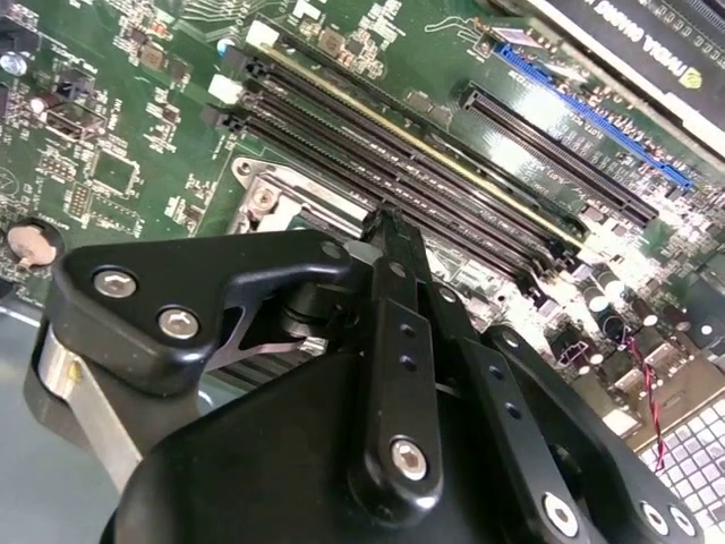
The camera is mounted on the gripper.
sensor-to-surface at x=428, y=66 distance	16cm
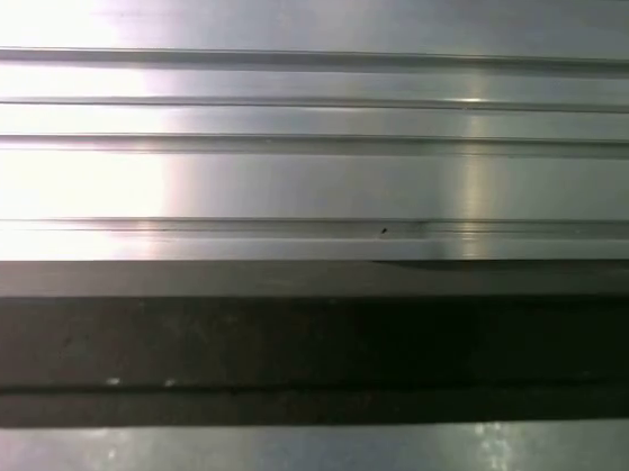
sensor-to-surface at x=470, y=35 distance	21cm
